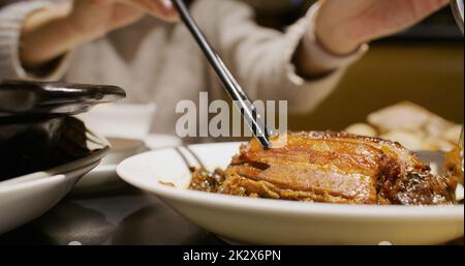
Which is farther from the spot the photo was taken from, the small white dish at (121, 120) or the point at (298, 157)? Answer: small white dish at (121, 120)
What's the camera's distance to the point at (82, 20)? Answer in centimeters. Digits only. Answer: 91.4
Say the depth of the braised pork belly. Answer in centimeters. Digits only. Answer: 40.4
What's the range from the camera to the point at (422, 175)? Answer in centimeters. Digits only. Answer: 42.3
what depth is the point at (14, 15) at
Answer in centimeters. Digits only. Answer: 104.8
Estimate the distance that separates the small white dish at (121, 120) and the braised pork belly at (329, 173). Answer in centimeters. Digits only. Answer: 36.4
